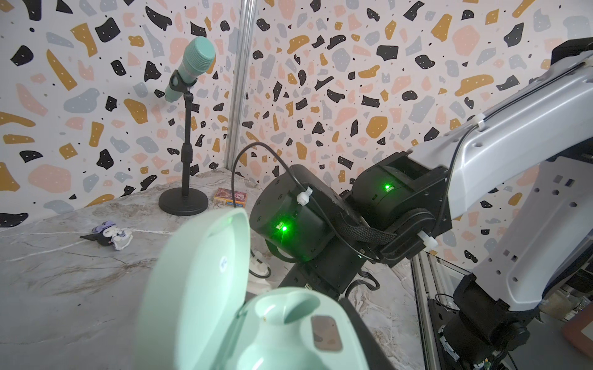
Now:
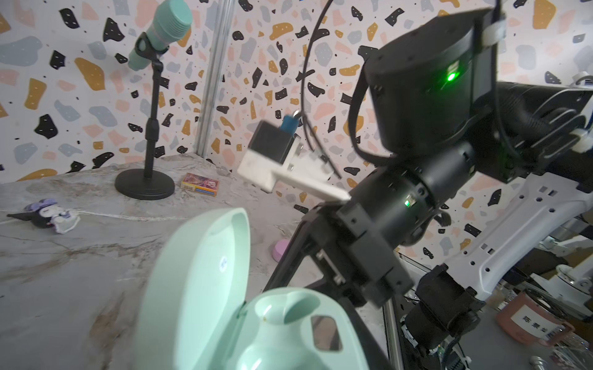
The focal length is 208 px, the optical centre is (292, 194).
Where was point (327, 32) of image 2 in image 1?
[343, 38]
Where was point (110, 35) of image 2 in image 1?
[149, 75]
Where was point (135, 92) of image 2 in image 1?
[172, 120]
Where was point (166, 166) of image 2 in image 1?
[200, 183]
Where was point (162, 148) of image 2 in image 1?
[196, 166]
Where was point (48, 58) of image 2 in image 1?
[104, 103]
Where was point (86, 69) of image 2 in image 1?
[132, 107]
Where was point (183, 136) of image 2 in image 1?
[214, 153]
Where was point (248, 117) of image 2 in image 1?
[271, 129]
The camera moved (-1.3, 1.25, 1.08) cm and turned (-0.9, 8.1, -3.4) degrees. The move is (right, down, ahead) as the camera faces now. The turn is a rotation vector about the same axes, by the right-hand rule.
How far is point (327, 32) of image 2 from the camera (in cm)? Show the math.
In image 1: (343, 38)
Lens distortion: small, but non-square pixels can throw off triangulation
Depth ≈ 60.3 cm
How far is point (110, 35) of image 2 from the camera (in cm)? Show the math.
In image 1: (149, 75)
Lens distortion: small, but non-square pixels can throw off triangulation
Depth ≈ 42.2 cm
